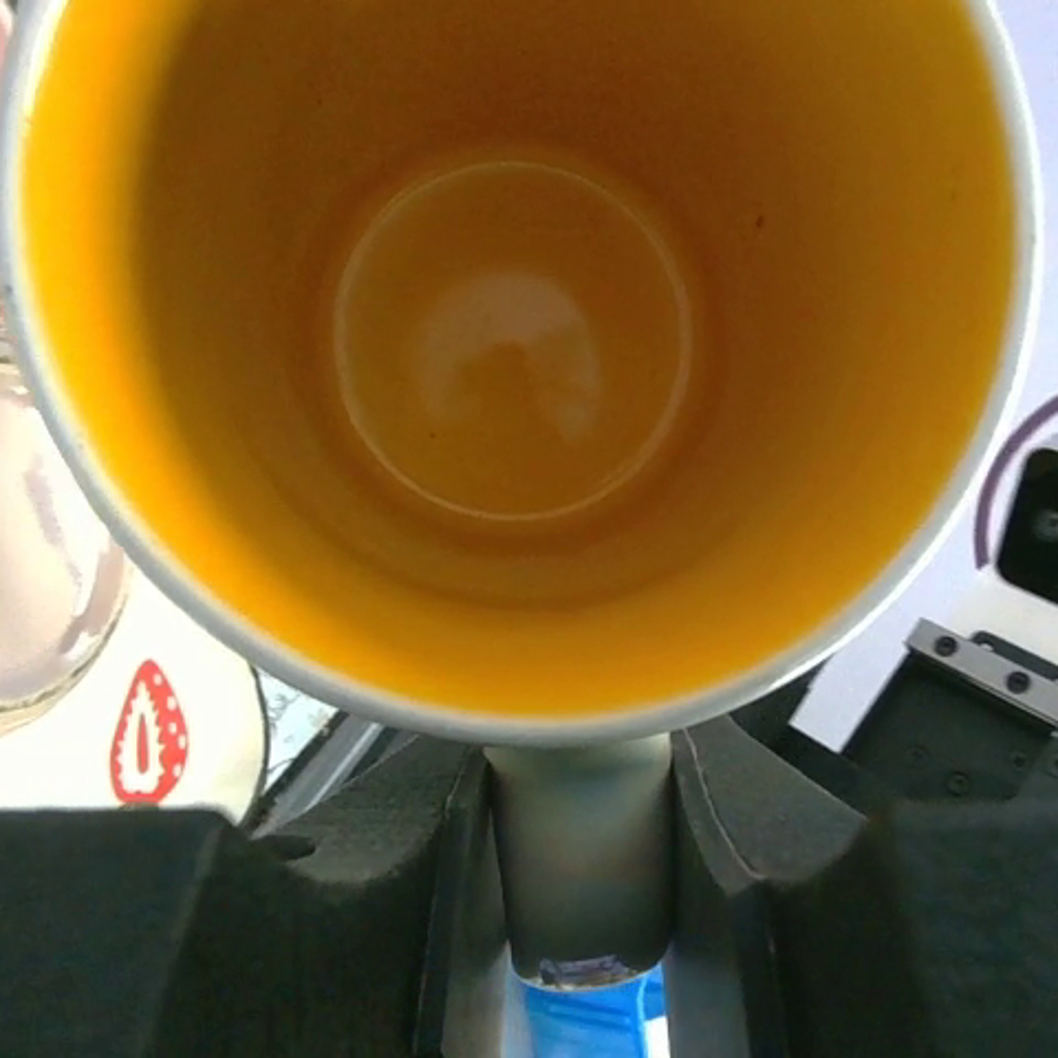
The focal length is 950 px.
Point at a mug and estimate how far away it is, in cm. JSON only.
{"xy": [519, 292], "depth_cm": 15.6}
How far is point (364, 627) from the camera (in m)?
0.094
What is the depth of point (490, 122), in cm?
13.9
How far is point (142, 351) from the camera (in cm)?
9.1
